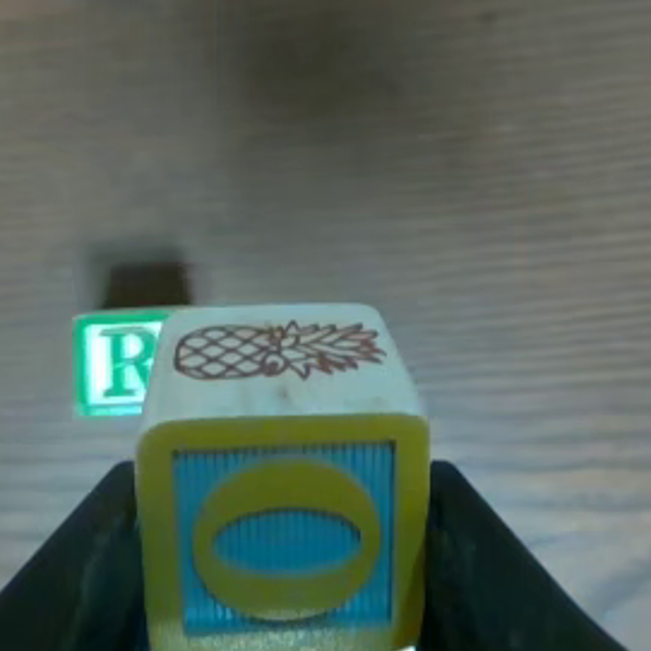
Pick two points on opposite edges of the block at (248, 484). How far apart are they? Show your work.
Real span ≈ 3.0 cm
Edges: (138, 484), (428, 484)
Apparent span = 428 - 138 = 290 px
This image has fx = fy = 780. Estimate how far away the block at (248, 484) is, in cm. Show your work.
Distance = focal length · real span / apparent span = 780 · 3.0 / 290 = 8.1 cm
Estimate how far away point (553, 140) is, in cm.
24.5
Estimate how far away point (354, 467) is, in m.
0.079
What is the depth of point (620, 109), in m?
0.245
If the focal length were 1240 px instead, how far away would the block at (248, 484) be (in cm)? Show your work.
Distance = focal length · real span / apparent span = 1240 · 3.0 / 290 = 12.8 cm
